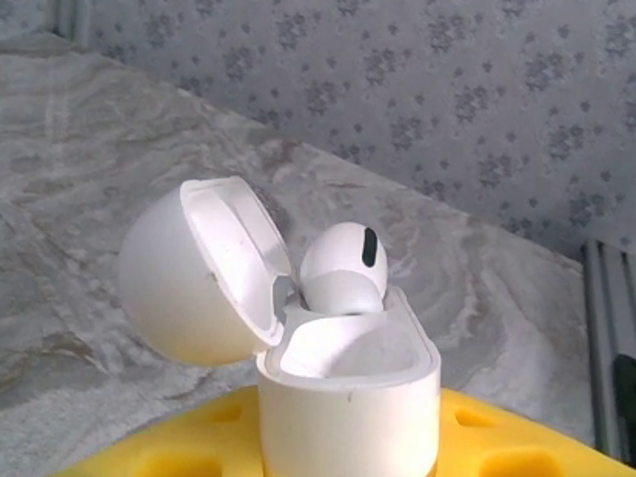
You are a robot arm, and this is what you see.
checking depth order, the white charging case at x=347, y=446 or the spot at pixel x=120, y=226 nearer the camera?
white charging case at x=347, y=446
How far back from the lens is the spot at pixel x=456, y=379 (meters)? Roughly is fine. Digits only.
0.47
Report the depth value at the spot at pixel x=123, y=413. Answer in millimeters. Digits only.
362
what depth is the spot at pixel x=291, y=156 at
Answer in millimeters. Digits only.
675
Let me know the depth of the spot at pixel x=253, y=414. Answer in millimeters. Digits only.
79
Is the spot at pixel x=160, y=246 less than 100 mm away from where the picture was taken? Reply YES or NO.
YES.
